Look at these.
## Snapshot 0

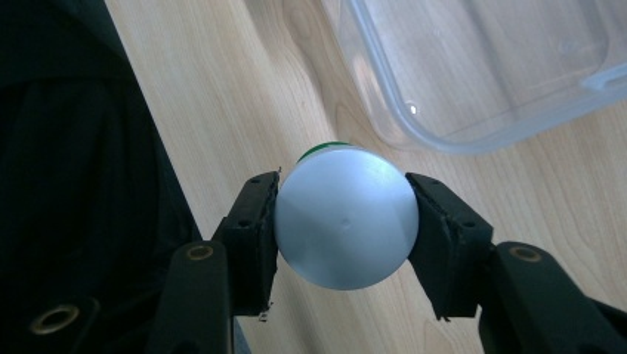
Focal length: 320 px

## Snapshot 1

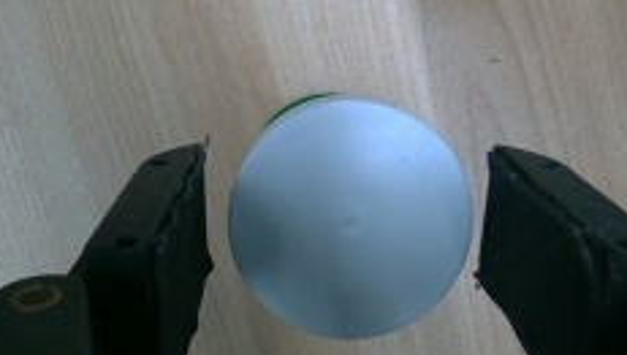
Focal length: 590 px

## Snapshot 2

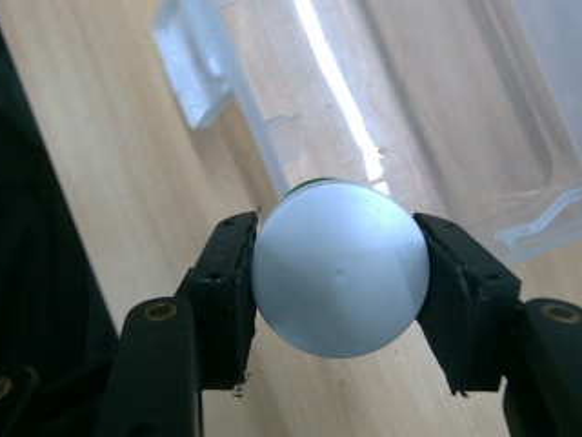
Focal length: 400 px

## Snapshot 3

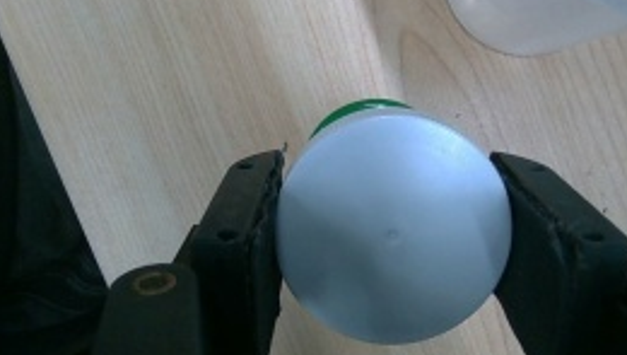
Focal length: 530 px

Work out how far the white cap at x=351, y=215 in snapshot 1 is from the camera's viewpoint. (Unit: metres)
Approx. 0.095 m.

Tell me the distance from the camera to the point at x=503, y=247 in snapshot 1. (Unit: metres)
Approx. 0.095 m.

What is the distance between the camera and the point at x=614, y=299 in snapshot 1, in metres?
Approx. 0.071 m.

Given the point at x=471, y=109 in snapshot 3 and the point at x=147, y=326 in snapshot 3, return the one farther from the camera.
The point at x=471, y=109 in snapshot 3.

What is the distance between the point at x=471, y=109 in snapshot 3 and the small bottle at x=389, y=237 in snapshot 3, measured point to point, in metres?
Approx. 0.109 m.

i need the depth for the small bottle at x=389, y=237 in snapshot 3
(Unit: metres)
Approx. 0.084 m.

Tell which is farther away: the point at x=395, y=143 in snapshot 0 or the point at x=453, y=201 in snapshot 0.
The point at x=395, y=143 in snapshot 0.

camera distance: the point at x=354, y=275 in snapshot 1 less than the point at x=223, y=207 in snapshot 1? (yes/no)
Yes.

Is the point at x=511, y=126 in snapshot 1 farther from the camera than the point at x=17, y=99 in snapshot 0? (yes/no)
No.

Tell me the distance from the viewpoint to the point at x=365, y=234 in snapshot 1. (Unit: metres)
Approx. 0.095 m.

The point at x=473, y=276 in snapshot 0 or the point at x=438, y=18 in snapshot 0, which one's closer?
The point at x=473, y=276 in snapshot 0.

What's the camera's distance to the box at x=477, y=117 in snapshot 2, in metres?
Approx. 0.271 m.

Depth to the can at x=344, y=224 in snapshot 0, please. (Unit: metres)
Approx. 0.085 m.

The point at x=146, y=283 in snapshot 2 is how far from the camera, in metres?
Approx. 0.280 m.

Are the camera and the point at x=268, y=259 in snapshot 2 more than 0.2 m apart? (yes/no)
No.

